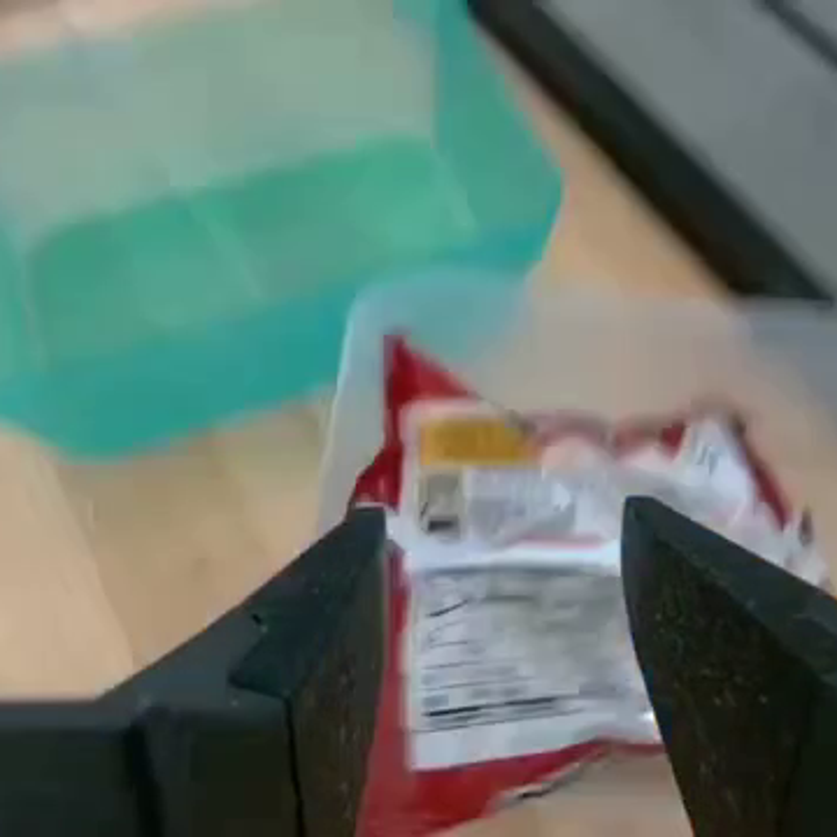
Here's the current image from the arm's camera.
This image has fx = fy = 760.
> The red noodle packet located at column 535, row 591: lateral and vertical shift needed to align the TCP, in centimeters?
1.3 right and 3.9 down
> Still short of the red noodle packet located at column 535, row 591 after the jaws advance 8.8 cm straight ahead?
No.
